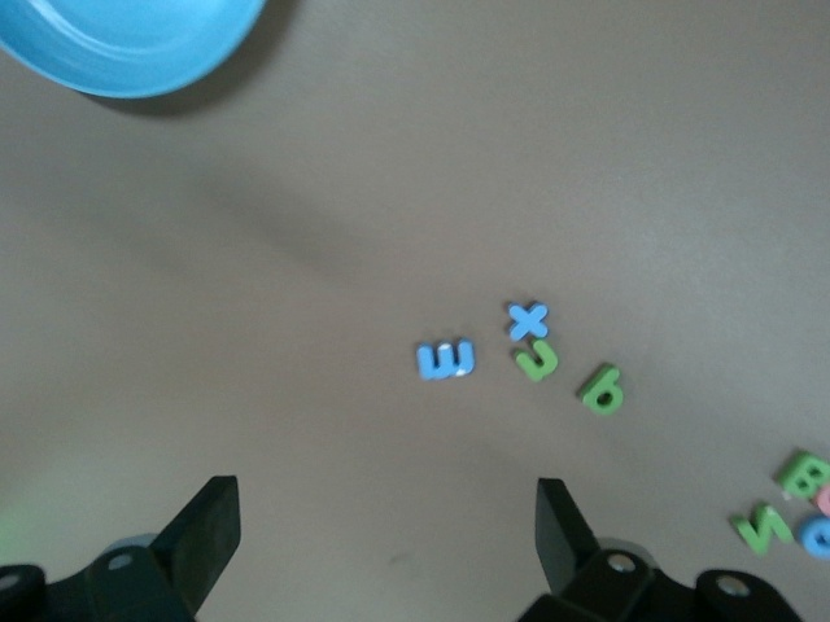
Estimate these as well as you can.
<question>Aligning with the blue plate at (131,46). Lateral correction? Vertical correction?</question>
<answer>Left by 161 mm and up by 211 mm.</answer>
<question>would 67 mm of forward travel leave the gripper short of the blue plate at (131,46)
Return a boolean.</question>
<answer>True</answer>
